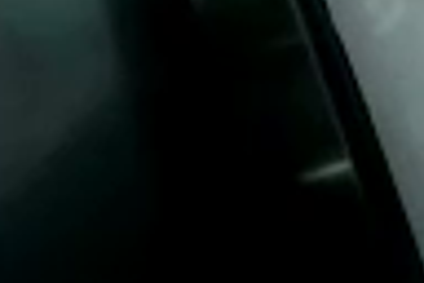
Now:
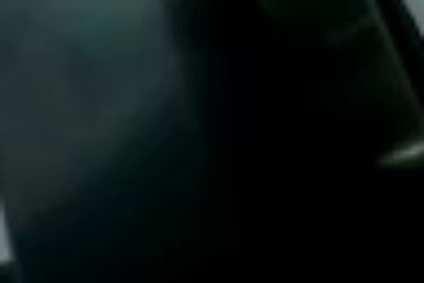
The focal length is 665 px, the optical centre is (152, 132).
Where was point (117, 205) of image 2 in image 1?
[34, 206]
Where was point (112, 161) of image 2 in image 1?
[32, 163]
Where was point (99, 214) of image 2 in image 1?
[16, 214]
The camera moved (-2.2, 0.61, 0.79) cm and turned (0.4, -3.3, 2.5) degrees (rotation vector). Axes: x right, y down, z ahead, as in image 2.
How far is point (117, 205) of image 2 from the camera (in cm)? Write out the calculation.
In image 1: (34, 206)
Lens distortion: small
Corrected for the turn = (34, 206) rotated by (-0.4, 3.3, -2.5) degrees = (76, 214)
Shift in x = 76 - 117 = -41 px
Pixels from centre = 76 - 152 = -76 px
Depth = (focal length * move right - pixels from centre * move ahead) / shift = (665 * (-2.2) - (-76) * 0.79) / (-41) = (-1463 - (-60.04)) / (-41) = -1402.96 / (-41) = 34.2 cm
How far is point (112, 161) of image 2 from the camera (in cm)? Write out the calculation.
In image 1: (32, 163)
Lens distortion: small
Corrected for the turn = (32, 163) rotated by (-0.4, 3.3, -2.5) degrees = (73, 172)
Shift in x = 73 - 112 = -39 px
Pixels from centre = 73 - 152 = -79 px
Depth = (focal length * move right - pixels from centre * move ahead) / shift = (665 * (-2.2) - (-79) * 0.79) / (-39) = (-1463 - (-62.41)) / (-39) = -1400.59 / (-39) = 35.9 cm
